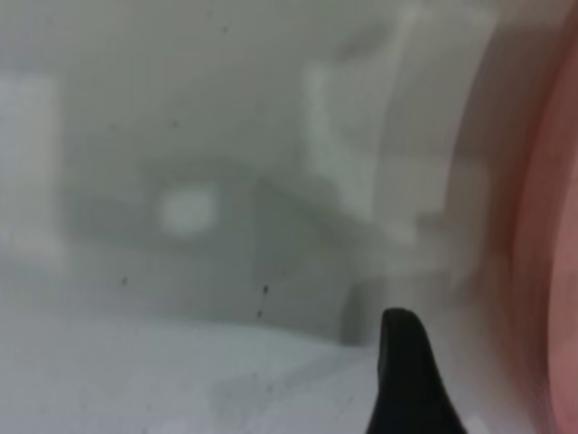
* **the spot at (x=335, y=169) depth value:** 4.8 inches
* **the spot at (x=180, y=254) z-depth:** 4.5 inches
* **estimated depth of the spot at (x=402, y=35):** 4.7 inches
* **the spot at (x=521, y=131) observed depth:** 5.3 inches
